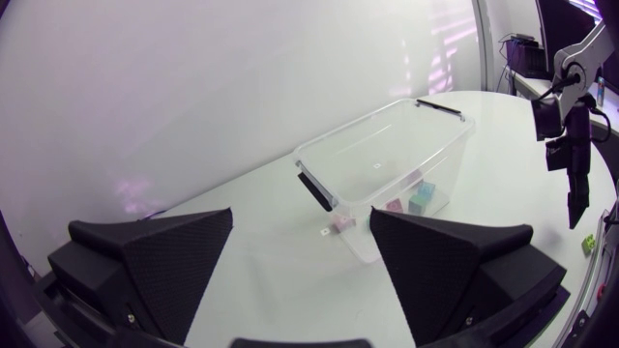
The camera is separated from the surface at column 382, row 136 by 42.6cm.
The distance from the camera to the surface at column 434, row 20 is 74.4cm.
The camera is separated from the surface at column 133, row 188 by 61.6cm.
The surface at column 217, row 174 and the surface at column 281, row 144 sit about 24.7cm from each other.
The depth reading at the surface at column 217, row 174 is 71.2cm.
